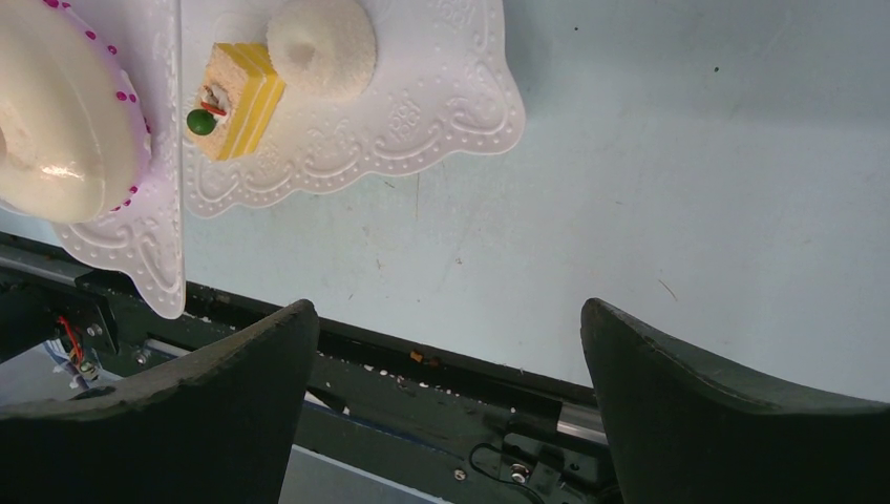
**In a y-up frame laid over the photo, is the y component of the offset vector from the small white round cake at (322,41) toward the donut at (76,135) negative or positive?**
Negative.

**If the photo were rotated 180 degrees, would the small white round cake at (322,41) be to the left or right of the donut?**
Left.

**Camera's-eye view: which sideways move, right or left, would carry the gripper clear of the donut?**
Right.

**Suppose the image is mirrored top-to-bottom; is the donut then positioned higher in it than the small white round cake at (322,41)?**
Yes.

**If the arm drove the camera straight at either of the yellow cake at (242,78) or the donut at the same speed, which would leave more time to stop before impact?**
The yellow cake.

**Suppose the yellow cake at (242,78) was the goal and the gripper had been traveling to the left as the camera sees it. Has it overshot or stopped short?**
Stopped short.

